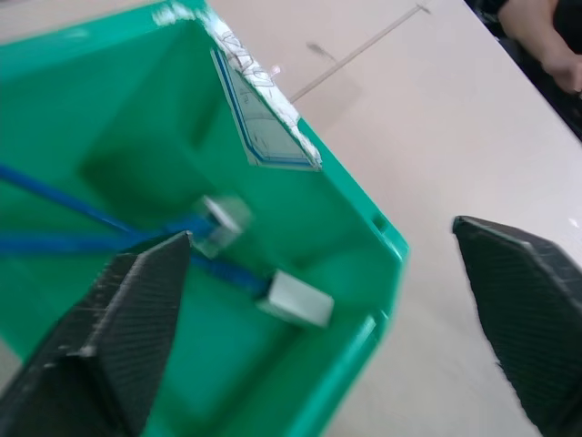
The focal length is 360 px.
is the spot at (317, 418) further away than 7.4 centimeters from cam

Yes.

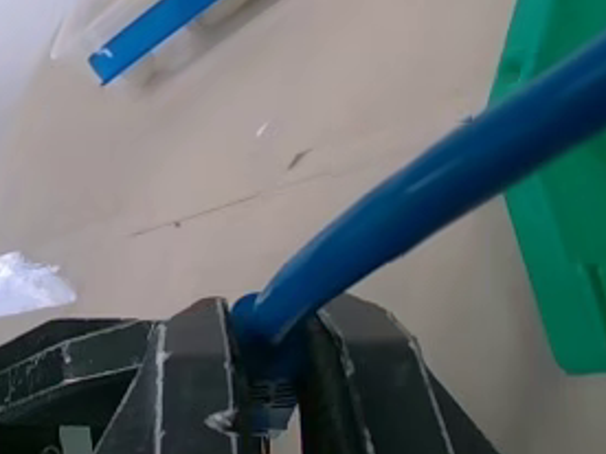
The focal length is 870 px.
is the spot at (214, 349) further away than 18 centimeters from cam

No.

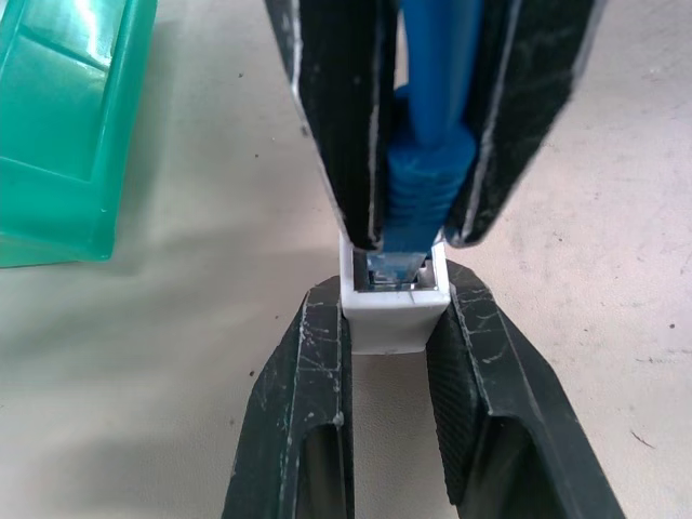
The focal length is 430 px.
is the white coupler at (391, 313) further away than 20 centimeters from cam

No.

